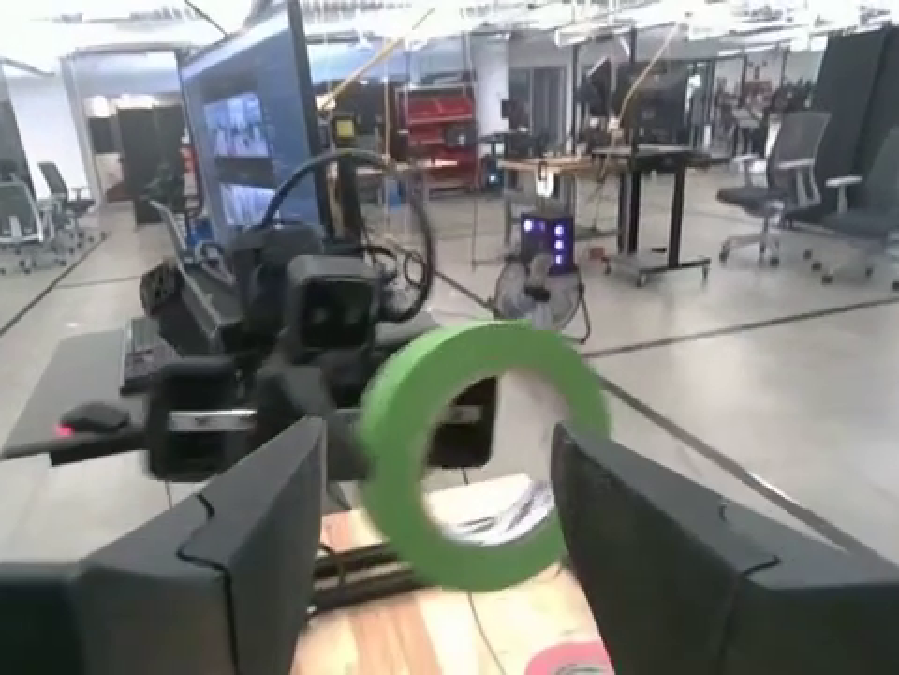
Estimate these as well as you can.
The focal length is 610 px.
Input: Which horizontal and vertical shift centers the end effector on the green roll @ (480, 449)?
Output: Right 1.8 inches and down 5.1 inches
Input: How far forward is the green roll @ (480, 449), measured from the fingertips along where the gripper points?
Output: 8.6 inches
